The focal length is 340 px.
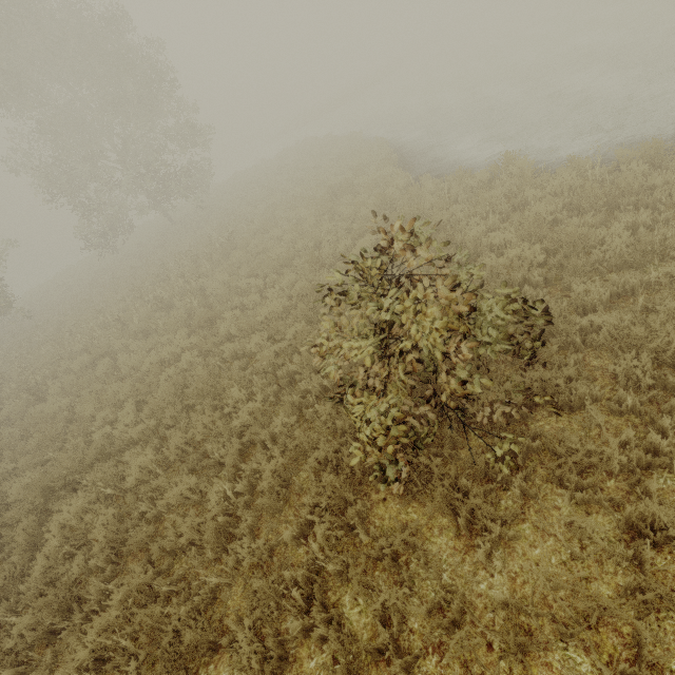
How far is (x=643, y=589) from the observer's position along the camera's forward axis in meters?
2.66

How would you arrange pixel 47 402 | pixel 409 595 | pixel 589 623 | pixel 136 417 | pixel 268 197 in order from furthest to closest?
1. pixel 268 197
2. pixel 47 402
3. pixel 136 417
4. pixel 409 595
5. pixel 589 623

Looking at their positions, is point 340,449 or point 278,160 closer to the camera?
point 340,449

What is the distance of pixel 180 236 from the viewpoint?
69.3ft

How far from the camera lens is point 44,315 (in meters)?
19.8

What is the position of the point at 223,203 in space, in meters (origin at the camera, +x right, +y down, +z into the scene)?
(-7.74, -9.10, 22.83)

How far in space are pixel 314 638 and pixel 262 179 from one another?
2386 cm

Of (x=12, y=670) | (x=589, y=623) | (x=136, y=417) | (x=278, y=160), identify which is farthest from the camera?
(x=278, y=160)

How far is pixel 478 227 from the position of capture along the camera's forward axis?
23.3ft

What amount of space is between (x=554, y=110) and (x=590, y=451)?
538 inches

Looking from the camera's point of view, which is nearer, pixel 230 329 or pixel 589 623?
pixel 589 623

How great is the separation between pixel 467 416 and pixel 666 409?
1.98 m

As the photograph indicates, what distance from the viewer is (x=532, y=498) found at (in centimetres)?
363

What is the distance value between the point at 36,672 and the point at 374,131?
26170 mm

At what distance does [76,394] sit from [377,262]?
11.0 m

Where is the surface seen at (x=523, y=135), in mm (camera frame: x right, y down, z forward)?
(6300, -6835, 11422)

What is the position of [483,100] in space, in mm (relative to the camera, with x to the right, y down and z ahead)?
(7331, -11883, 16938)

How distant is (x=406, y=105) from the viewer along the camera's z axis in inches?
976

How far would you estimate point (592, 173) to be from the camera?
7297 mm

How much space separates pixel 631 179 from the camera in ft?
19.5

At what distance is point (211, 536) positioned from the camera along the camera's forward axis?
4.45 m
